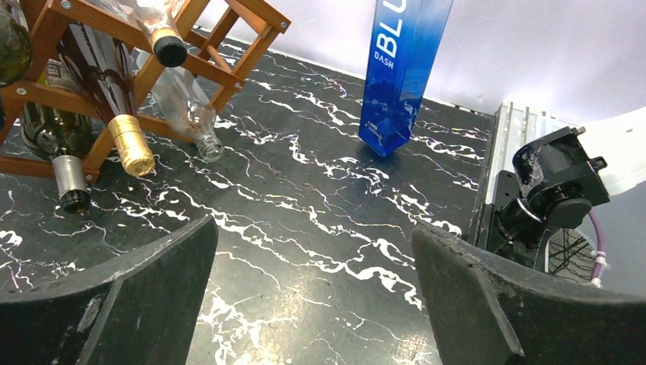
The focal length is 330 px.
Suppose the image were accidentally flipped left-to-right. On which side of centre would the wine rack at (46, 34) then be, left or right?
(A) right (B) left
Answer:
(A)
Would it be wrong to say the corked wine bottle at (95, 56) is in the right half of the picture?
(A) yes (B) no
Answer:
(A)
